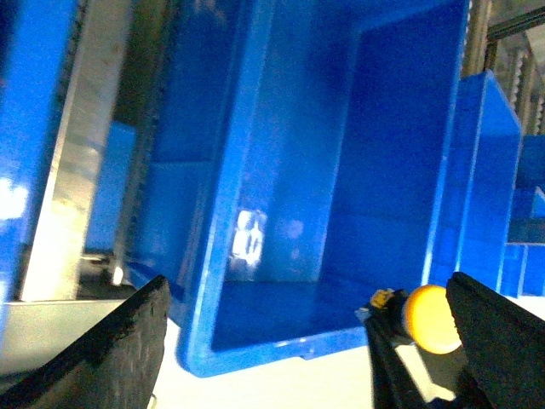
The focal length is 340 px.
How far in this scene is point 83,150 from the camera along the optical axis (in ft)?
0.936

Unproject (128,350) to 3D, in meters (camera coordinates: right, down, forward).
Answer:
(-0.033, 0.032, 0.076)

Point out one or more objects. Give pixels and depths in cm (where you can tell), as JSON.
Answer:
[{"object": "yellow button", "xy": [433, 319]}, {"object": "box", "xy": [255, 213], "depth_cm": 46.5}]

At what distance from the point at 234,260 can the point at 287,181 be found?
0.462 feet

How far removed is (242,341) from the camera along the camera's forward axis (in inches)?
10.23

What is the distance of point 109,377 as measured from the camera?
70mm

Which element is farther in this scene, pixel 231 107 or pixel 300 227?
pixel 300 227

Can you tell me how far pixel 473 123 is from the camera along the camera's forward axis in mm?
593

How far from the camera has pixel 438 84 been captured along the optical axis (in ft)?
1.593

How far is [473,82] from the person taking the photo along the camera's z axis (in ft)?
1.987

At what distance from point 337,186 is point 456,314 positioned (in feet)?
1.606

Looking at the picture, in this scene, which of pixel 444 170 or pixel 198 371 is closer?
pixel 198 371

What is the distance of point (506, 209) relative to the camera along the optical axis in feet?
2.707

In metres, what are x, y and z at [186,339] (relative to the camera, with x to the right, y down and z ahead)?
(-0.054, 0.083, 0.216)

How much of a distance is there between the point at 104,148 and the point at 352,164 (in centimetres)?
38.6

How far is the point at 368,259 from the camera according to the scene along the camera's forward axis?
0.518 m

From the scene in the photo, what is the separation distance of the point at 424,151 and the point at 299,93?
200 millimetres

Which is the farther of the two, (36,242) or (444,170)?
(444,170)
